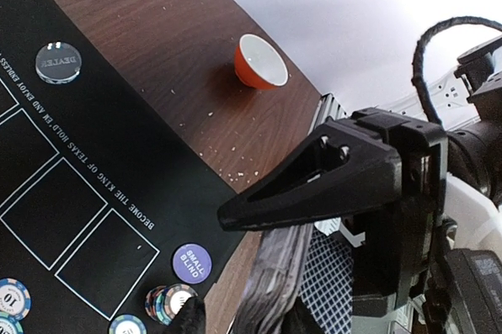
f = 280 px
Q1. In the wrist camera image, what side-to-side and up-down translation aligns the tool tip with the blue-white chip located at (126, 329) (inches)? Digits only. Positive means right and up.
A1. (-4.5, -6.4)

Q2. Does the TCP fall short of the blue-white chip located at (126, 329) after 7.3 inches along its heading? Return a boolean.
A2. false

